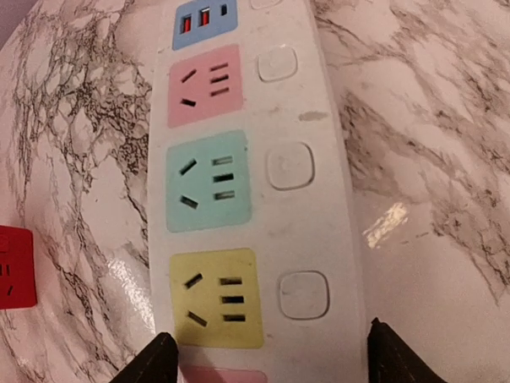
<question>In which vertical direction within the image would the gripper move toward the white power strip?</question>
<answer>Up.</answer>
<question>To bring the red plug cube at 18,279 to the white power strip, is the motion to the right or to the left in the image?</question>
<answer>Right.</answer>
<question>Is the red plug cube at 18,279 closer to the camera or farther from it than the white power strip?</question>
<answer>Farther.</answer>
